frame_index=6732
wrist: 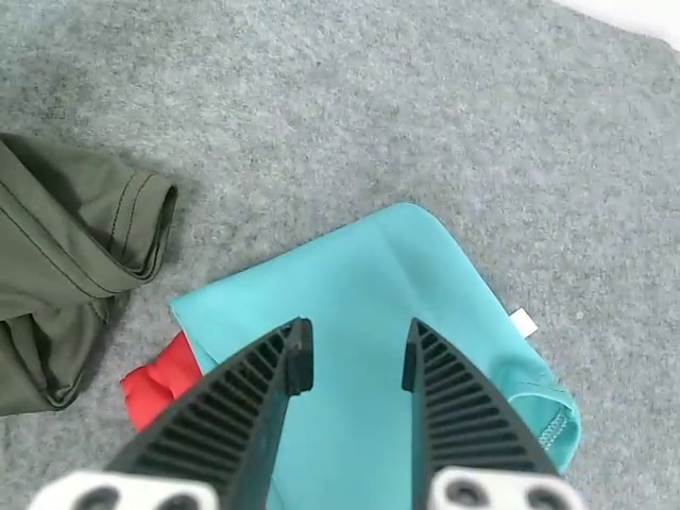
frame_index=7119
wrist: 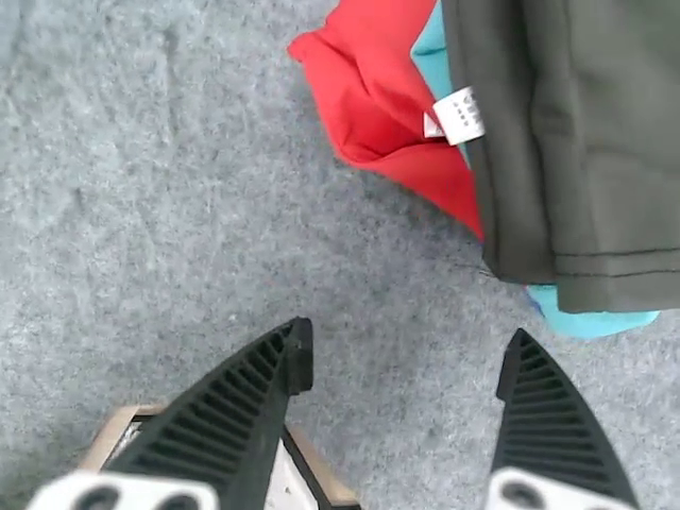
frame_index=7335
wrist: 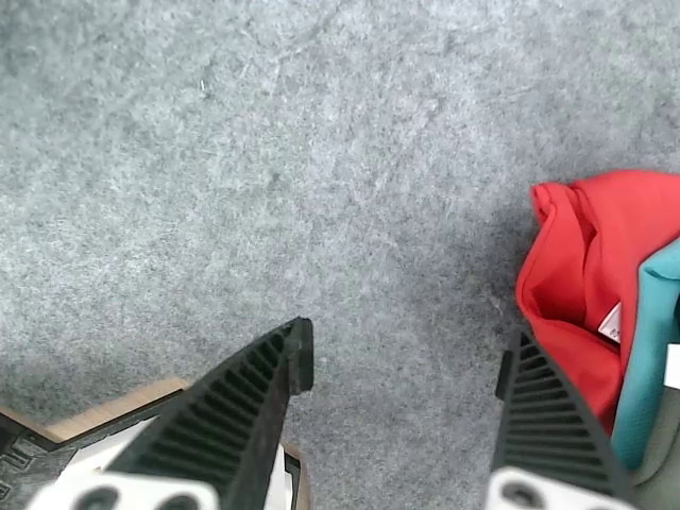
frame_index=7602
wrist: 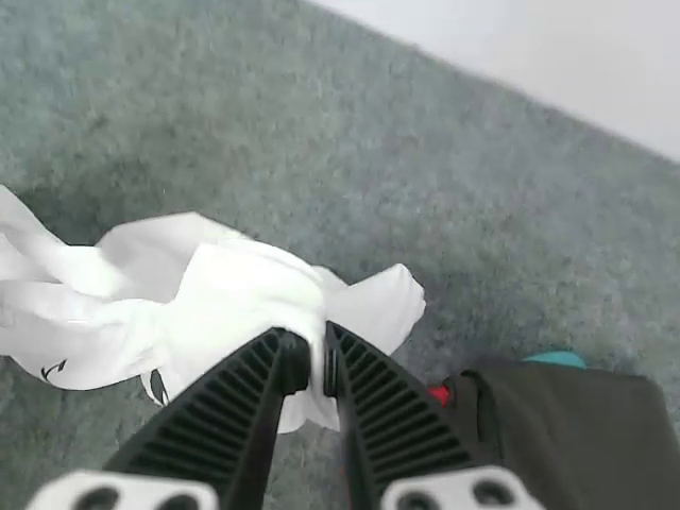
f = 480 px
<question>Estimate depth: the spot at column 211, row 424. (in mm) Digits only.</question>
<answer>92</answer>
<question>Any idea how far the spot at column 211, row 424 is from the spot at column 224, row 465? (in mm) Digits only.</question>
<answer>11</answer>
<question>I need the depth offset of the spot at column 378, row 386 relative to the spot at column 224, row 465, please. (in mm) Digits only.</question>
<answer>24</answer>
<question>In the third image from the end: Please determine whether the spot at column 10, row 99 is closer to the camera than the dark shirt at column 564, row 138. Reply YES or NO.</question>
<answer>NO</answer>
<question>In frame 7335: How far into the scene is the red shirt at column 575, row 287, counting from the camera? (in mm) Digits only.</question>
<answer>198</answer>
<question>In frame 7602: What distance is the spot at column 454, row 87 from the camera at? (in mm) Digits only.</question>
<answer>446</answer>
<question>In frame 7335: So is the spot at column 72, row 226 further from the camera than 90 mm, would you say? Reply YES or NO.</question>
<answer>YES</answer>
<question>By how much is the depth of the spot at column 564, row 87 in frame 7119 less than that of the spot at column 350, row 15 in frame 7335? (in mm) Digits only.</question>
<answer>63</answer>
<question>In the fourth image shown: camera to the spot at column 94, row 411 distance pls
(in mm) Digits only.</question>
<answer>308</answer>
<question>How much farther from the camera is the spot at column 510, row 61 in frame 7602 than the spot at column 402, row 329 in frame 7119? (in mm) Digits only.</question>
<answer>200</answer>
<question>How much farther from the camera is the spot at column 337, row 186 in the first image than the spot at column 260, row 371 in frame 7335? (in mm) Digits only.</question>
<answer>204</answer>
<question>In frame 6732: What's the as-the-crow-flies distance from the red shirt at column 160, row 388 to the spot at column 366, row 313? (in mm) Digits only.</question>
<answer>102</answer>
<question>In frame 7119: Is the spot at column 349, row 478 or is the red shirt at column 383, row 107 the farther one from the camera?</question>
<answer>spot at column 349, row 478</answer>
